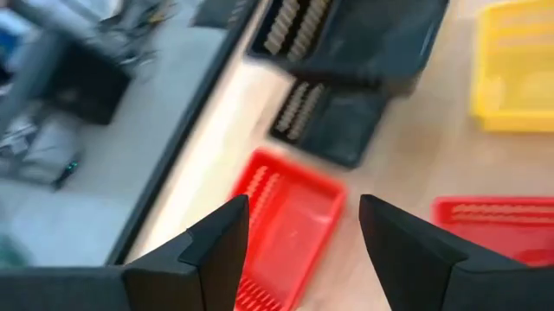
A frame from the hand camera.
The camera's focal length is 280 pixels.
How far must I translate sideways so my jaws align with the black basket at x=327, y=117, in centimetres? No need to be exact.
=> 5 centimetres right
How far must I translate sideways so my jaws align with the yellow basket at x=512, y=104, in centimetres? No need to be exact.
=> 22 centimetres right
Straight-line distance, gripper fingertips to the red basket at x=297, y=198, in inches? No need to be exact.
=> 9 inches
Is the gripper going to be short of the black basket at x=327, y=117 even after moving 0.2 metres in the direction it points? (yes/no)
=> yes
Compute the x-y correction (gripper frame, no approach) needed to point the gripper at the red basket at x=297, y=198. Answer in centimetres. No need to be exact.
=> 1 centimetre right / 11 centimetres down
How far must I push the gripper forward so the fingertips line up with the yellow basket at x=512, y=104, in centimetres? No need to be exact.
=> 18 centimetres
